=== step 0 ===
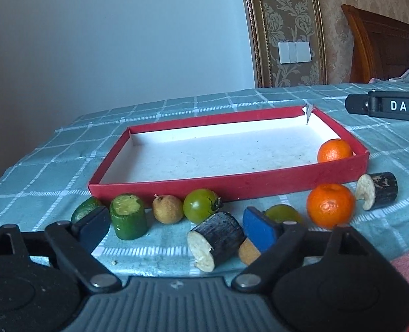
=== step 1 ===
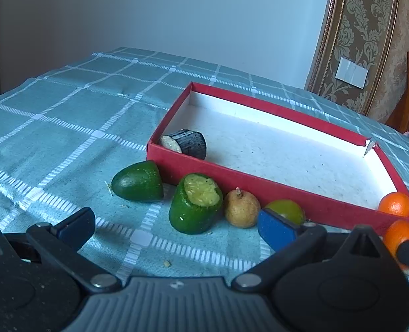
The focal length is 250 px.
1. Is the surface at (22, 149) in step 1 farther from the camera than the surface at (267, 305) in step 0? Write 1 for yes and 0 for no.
1
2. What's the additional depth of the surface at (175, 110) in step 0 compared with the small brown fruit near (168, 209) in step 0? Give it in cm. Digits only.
35.9
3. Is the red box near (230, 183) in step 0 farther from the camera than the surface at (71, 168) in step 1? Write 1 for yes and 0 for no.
1
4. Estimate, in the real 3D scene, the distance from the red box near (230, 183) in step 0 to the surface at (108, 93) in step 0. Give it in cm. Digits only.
77.4
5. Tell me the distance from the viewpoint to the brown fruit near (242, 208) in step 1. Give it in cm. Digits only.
17.6
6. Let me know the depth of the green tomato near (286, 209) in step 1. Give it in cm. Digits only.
17.0
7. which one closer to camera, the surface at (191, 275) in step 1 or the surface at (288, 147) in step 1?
surface at (191, 275) in step 1
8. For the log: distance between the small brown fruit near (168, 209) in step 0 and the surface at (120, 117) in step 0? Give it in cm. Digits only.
43.1
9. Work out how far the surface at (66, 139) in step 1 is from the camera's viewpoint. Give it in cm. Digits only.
22.2
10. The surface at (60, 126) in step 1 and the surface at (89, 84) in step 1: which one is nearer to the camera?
surface at (60, 126) in step 1
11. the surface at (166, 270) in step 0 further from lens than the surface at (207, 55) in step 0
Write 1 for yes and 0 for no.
0
